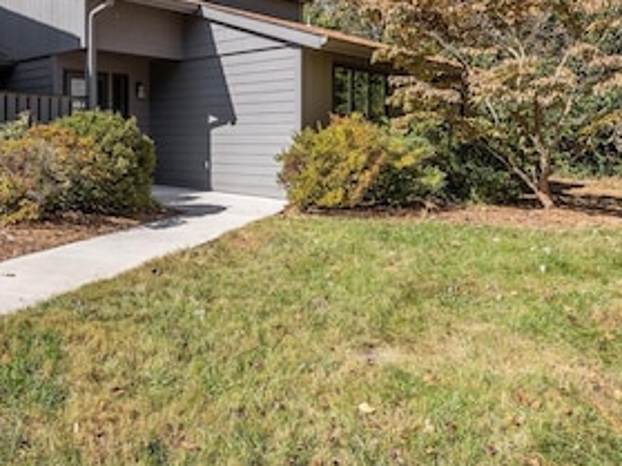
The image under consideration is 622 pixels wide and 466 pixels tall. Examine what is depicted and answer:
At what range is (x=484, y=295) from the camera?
5.55 meters

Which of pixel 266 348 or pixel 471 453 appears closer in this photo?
pixel 471 453

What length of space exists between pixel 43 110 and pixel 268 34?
4.11 meters

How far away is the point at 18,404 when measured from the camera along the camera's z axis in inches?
124

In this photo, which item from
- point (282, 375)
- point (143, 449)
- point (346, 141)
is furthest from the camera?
point (346, 141)

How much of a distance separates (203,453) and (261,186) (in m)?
8.94

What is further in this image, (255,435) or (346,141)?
(346,141)

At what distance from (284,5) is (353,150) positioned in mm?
10994

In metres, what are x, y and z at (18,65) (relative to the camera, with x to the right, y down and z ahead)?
(-5.81, -3.30, 11.71)

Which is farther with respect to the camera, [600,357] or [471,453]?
[600,357]

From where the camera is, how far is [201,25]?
11.9 m

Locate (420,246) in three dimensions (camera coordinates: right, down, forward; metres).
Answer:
(1.11, 0.11, 7.20)

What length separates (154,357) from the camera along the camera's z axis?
382 centimetres

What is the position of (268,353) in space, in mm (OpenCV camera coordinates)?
(-283, 713, 4025)

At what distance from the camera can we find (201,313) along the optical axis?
15.3ft

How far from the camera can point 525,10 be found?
904 cm

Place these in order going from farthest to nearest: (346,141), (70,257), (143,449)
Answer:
(346,141), (70,257), (143,449)

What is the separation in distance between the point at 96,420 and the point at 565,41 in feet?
34.6

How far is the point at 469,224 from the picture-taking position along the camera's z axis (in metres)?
8.79

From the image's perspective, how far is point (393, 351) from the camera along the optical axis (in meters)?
4.26

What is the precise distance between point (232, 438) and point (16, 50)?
11038mm

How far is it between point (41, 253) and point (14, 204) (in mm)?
1587

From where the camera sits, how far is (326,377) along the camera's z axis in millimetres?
3755
